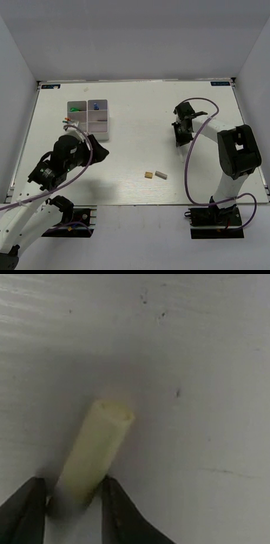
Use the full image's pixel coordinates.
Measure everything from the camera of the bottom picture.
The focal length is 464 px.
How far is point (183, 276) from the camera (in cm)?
11.2
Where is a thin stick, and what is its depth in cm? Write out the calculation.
Location: (98, 452)
Edge pixels: (72, 448), (110, 467)
Apparent size = √((110 - 72)² + (467 - 448)²) = 42 px
Actual size ≈ 1.3 cm
Distance = focal length × actual size / apparent size = 464 × 1.3 / 42 = 14.4 cm
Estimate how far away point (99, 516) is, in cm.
15.2
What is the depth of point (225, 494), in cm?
14.8
